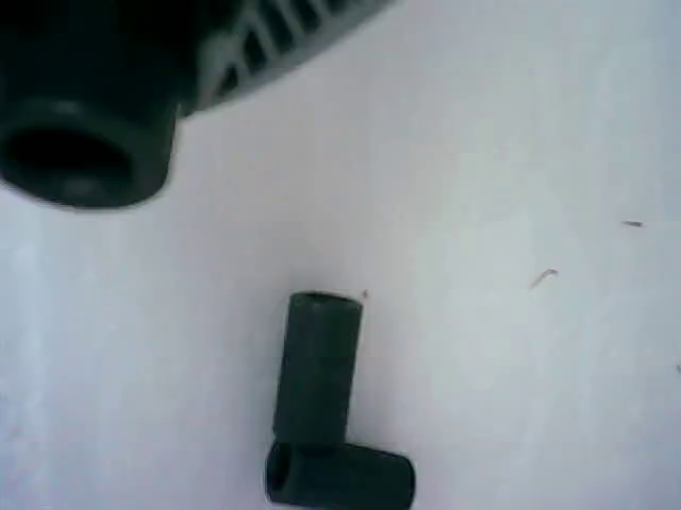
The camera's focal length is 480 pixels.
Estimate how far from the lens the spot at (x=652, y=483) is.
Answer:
The camera is 19.7 cm from the spot at (x=652, y=483).
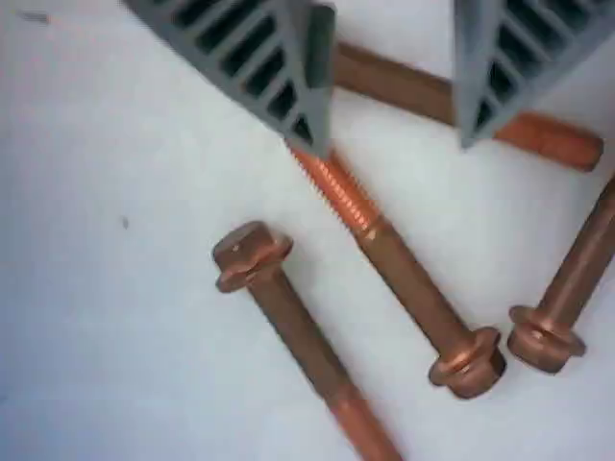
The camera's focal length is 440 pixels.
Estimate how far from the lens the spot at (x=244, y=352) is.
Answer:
The camera is 20.4 cm from the spot at (x=244, y=352).
